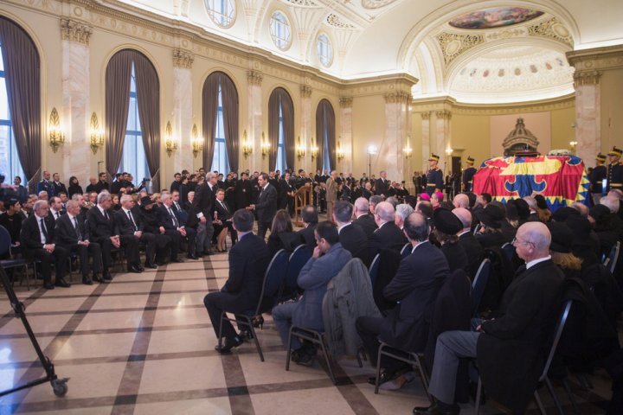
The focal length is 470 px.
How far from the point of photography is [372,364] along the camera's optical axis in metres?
3.99

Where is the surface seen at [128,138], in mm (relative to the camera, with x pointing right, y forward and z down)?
(-5541, 14336, -2083)

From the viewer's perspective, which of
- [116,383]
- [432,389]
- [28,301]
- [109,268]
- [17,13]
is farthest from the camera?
[17,13]

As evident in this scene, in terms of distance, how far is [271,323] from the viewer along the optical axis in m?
5.66

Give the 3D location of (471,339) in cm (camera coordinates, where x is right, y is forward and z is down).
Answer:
(106, 316, 88)

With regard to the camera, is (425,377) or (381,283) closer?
(425,377)

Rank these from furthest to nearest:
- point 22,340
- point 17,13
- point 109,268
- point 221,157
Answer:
point 221,157, point 17,13, point 109,268, point 22,340

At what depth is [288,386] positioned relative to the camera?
12.8 ft

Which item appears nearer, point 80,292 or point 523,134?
point 80,292

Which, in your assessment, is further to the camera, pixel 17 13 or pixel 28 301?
pixel 17 13

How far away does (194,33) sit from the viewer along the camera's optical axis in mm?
15672

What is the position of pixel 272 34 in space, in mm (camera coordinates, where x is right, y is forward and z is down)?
(-1604, 19719, -7225)

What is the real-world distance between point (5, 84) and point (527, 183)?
1244cm

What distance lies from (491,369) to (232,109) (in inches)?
630

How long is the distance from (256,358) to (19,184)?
30.0ft

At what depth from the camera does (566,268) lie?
11.4 ft

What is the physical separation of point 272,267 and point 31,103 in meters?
10.4

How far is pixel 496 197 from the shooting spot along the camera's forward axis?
1094cm

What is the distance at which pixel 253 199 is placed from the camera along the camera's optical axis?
612 inches

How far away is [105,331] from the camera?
17.2 ft

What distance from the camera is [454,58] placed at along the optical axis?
90.9ft

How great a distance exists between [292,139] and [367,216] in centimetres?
1546

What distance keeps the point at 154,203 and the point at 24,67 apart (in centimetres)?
554
